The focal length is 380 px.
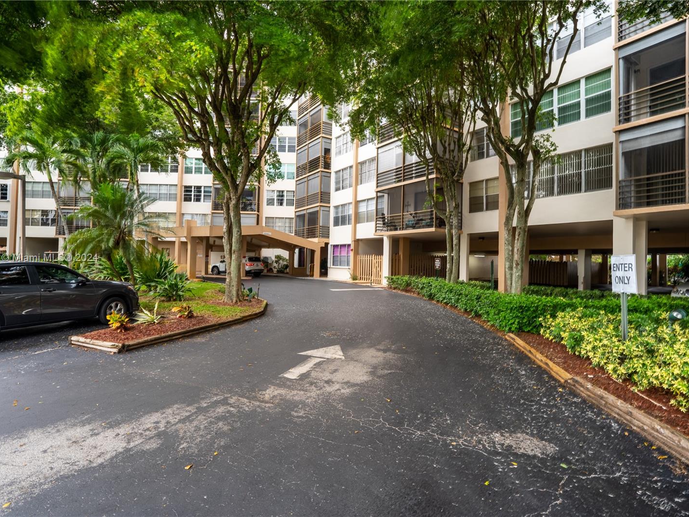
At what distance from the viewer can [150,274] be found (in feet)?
42.3

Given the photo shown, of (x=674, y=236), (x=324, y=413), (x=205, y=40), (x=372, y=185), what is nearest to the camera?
(x=324, y=413)

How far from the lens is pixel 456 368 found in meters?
6.32

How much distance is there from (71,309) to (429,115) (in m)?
13.9

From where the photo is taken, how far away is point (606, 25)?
14.4 m

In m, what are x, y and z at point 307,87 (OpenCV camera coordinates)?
(-1.25, -5.68, 12.55)

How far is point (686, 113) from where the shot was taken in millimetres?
11599

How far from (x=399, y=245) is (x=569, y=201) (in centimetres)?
1127

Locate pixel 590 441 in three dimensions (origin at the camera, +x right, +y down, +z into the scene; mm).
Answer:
(2460, 1832, 3897)

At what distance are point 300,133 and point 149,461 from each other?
35.7m

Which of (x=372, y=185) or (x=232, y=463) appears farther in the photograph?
(x=372, y=185)

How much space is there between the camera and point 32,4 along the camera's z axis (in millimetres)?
5112

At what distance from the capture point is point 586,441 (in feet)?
12.8

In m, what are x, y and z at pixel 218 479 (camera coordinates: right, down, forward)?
(-1.02, 1.79, 3.04)

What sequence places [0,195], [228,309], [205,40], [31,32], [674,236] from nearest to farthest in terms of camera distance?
[31,32] → [205,40] → [228,309] → [674,236] → [0,195]

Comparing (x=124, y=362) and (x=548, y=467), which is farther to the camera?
(x=124, y=362)

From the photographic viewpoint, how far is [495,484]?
122 inches

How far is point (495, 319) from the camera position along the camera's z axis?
9.70 m

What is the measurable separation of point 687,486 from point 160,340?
7.96 meters

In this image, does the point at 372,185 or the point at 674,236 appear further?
the point at 372,185

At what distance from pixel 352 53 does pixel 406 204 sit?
14.5 meters

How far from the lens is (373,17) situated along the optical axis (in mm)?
9351

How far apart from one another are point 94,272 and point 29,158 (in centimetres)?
1121
